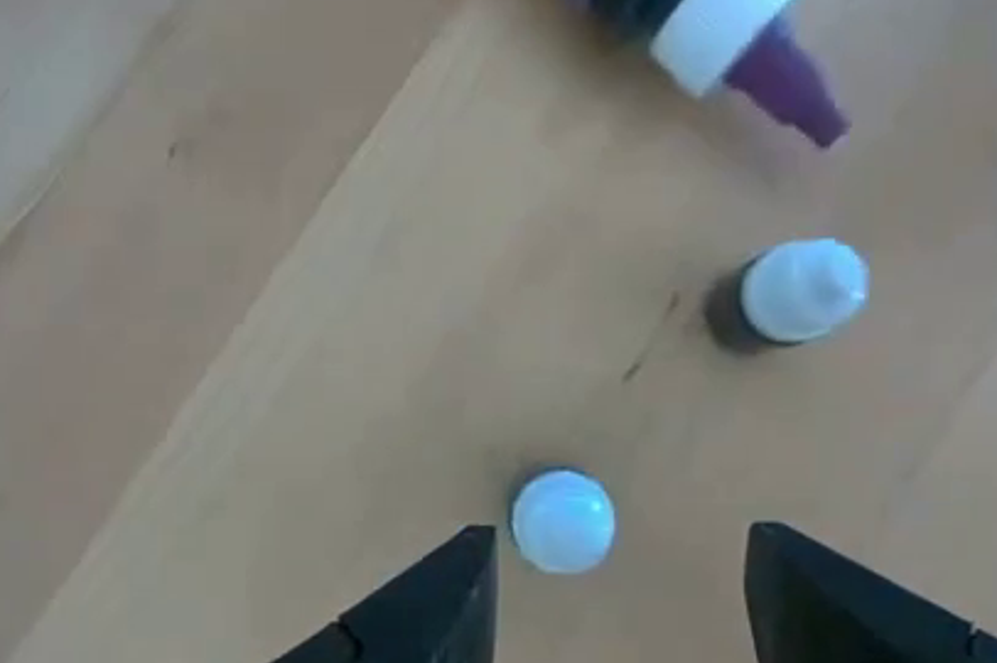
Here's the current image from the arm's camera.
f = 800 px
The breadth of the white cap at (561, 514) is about 2 cm.
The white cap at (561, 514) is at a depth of 14 cm.
